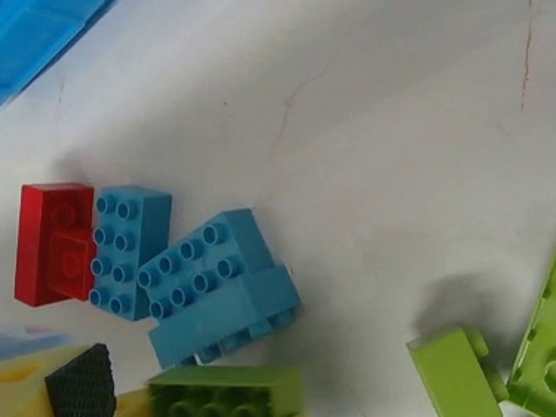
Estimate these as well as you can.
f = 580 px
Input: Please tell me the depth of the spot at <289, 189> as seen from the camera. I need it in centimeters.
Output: 26.3
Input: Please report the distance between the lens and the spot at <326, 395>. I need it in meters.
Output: 0.261
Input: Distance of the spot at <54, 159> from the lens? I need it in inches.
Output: 14.2
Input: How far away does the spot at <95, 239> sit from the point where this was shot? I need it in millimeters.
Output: 310
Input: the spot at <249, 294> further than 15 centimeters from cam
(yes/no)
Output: yes
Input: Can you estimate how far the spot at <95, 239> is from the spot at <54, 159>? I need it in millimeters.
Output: 80
